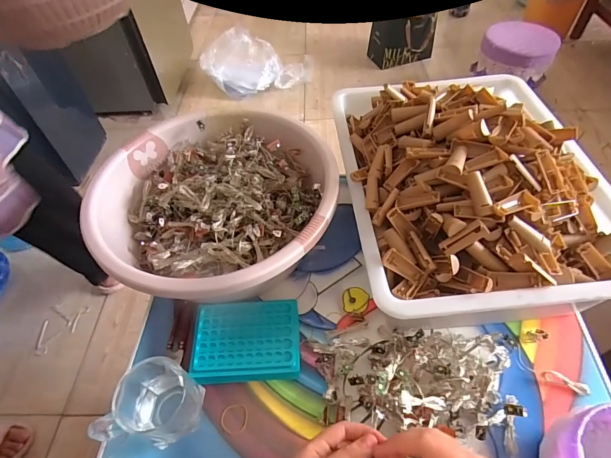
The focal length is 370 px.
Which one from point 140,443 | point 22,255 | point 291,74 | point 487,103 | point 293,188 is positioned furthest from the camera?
point 291,74

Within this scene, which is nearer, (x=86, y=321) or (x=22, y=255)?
(x=86, y=321)

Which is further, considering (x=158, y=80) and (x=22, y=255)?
(x=158, y=80)

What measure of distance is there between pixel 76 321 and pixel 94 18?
0.977 meters

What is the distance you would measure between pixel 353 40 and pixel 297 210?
1.879 m

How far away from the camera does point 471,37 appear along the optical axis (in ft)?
6.902

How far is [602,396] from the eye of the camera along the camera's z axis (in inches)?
16.97

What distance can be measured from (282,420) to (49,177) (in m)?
0.955

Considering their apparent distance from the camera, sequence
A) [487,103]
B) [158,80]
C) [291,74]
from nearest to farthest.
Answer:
[487,103], [158,80], [291,74]

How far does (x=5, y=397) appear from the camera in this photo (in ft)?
3.165

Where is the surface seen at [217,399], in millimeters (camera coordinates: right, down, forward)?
(-105, 203, 444)

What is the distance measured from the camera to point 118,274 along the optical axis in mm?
417

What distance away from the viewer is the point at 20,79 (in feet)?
5.854

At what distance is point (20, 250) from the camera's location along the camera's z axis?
1.215 m

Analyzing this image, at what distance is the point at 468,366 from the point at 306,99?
5.026 feet

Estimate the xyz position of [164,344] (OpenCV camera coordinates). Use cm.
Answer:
(-18.8, 15.4, 49.6)

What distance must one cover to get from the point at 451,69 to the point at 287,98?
84.6 cm

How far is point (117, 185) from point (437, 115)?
17.72 inches

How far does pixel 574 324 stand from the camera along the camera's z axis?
19.20 inches

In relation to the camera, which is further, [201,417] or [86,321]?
[86,321]

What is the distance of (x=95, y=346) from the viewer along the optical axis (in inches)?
40.56

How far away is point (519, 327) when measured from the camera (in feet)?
1.605

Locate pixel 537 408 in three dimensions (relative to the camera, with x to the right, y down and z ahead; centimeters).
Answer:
(26.7, 20.7, 42.9)
